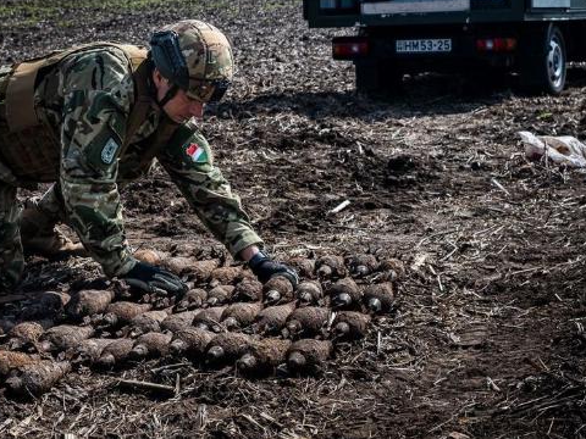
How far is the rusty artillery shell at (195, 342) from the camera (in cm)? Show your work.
Opposite edges: (171, 341), (212, 341)
Physical span ~ 17.5 cm
Span in pixels = 212 - 171 = 41 px
Focal length ~ 1090 px
Distance from the camera = focal length * physical span / span in pixels = 1090 * 17.5 / 41 = 465.2 cm
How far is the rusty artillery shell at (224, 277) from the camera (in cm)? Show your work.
Opposite edges: (210, 277), (242, 273)
Physical span ~ 16.6 cm
Span in pixels = sqrt((242 - 210)**2 + (277 - 273)**2) = 32 px
Distance from the camera = focal length * physical span / span in pixels = 1090 * 16.6 / 32 = 565.4 cm
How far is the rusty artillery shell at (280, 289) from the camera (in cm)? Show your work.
Opposite edges: (263, 289), (294, 289)
Physical span ~ 15.0 cm
Span in pixels = 294 - 263 = 31 px
Distance from the camera = focal length * physical span / span in pixels = 1090 * 15.0 / 31 = 527.4 cm
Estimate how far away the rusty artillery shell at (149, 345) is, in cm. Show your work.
Opposite edges: (132, 348), (170, 343)
Physical span ~ 16.4 cm
Span in pixels = sqrt((170 - 132)**2 + (348 - 343)**2) = 38 px
Distance from the camera = focal length * physical span / span in pixels = 1090 * 16.4 / 38 = 470.4 cm
